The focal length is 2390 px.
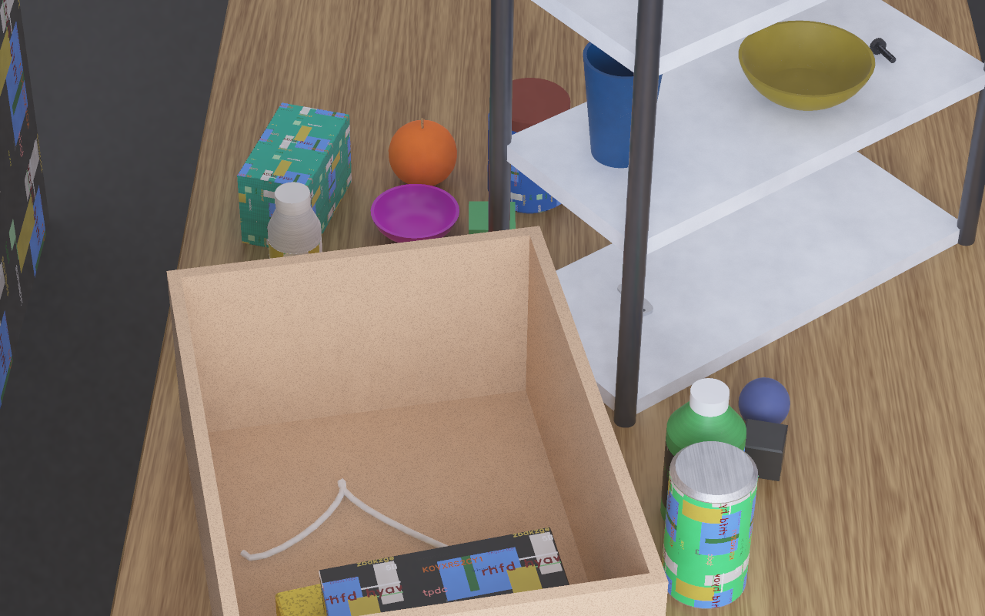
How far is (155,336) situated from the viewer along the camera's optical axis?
2.999 metres

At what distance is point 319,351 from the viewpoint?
76.81 inches

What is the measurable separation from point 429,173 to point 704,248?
0.266m

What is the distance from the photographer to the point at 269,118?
7.644 ft

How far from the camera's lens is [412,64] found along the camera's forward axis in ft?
7.885

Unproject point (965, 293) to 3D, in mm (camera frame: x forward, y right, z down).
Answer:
(2135, 422, -13)

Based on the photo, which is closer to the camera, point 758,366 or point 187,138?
point 758,366

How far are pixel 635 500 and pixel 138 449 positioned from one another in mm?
1265

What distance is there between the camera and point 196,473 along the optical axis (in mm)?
1777

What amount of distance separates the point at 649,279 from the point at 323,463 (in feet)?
1.172

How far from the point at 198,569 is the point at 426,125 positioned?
543mm

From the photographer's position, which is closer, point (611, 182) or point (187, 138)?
point (611, 182)

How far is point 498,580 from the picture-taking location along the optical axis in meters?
1.746

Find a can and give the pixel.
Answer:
(709,523)

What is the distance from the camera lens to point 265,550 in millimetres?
1879

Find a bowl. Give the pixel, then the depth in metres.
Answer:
(415,212), 2.210 metres

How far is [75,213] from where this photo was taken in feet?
10.463

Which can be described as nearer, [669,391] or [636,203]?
[636,203]

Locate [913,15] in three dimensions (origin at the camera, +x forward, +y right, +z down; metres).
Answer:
(2.481, 0.436, -0.303)
